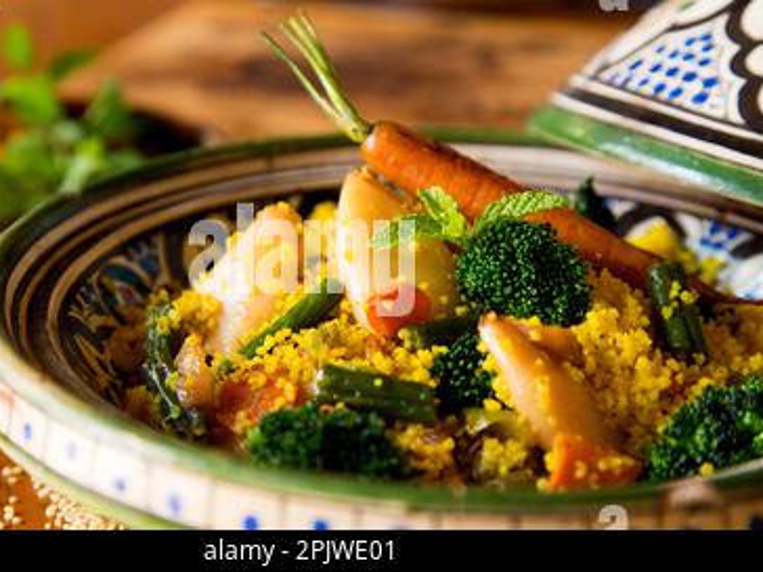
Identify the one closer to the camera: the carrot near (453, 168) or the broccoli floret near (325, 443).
The broccoli floret
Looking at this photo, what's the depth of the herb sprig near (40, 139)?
30.4 inches
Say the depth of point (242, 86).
35.6 inches
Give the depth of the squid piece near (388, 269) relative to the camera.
20.5 inches
